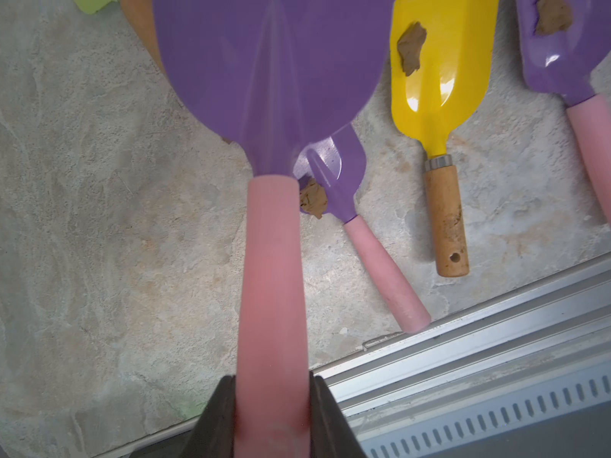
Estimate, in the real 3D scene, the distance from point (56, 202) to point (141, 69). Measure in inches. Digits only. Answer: 5.5
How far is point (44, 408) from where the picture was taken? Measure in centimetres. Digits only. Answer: 25.4
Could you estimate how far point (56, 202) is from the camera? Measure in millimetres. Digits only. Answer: 215
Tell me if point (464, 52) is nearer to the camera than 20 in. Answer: yes
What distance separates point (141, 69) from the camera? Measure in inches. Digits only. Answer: 7.9
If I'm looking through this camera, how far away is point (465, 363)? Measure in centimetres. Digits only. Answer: 26.1
